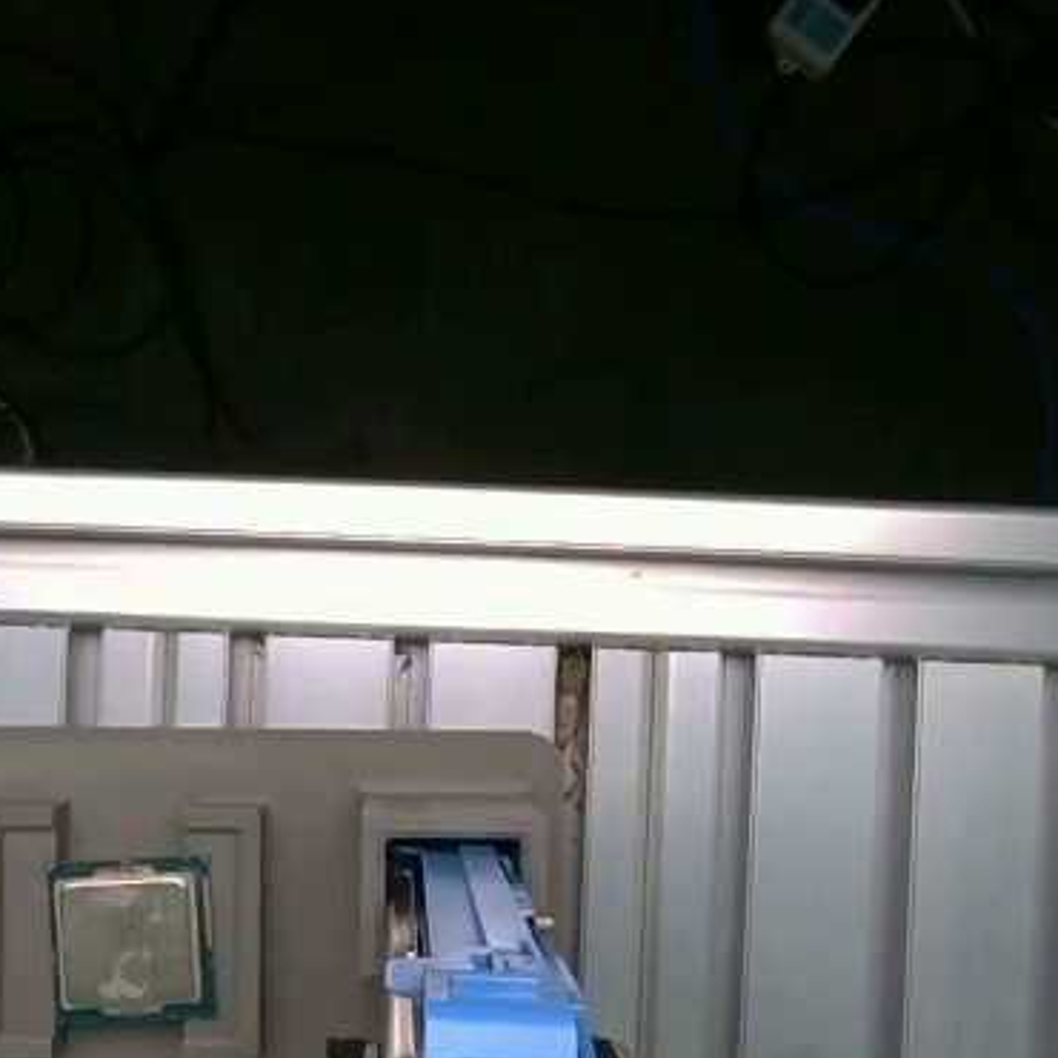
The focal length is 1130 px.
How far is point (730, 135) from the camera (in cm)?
111.6
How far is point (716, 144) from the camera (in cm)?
111.6
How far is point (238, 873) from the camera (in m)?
0.26
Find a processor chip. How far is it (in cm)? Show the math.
Location: (130, 933)
Edges: (128, 864), (136, 1015)
Size in the image = √((136 − 128)² + (1015 − 864)²) = 151 px
Actual size ≈ 3.5 cm
Depth = focal length × actual size / size in the image = 1130 × 3.5 / 151 = 26.2 cm
